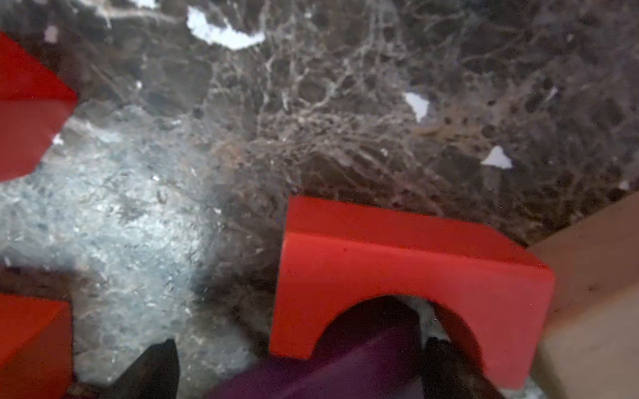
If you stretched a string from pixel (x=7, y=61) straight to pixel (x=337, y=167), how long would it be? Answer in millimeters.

about 89 mm

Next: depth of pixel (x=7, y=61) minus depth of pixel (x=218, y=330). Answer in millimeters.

about -36 mm

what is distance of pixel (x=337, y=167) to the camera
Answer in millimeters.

about 100 mm

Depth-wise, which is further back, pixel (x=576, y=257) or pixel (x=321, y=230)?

pixel (x=576, y=257)

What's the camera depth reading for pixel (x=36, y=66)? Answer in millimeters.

about 84 mm

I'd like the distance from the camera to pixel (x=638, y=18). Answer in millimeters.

about 95 mm

